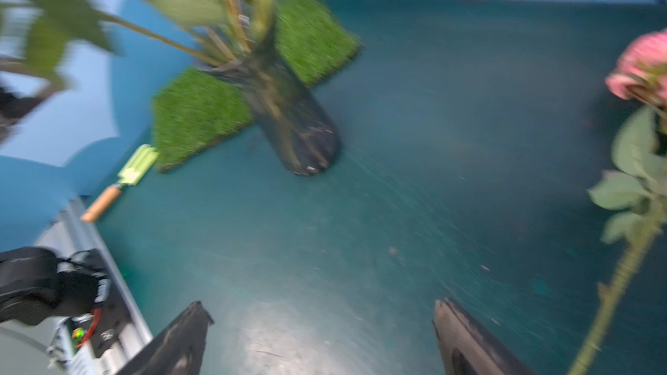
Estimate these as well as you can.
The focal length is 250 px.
Question: Are my finger tips less than 120 millimeters off from the stem located at column 603, row 321? (yes/no)
Answer: No

Question: Is the vase located at column 297, row 126 to your left, gripper-wise? (yes/no)
Answer: Yes

Question: What is the forward (approach-axis) distance from the jaw tips to the vase located at column 297, row 126? Use a full sentence.
Answer: For the fingertips to be even with the vase located at column 297, row 126, the arm must advance 269 millimeters.

